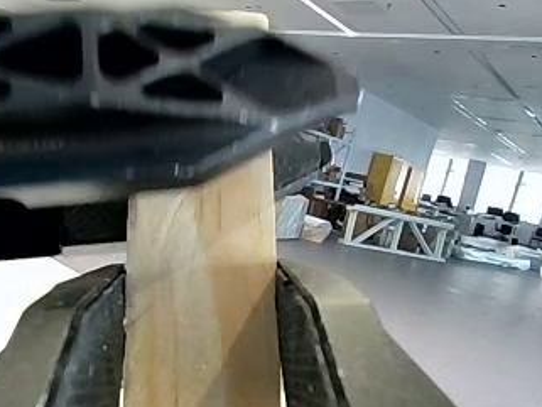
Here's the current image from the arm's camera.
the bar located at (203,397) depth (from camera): 4 in
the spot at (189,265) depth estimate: 4 in
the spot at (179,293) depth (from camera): 4 in
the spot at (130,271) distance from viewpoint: 4 in
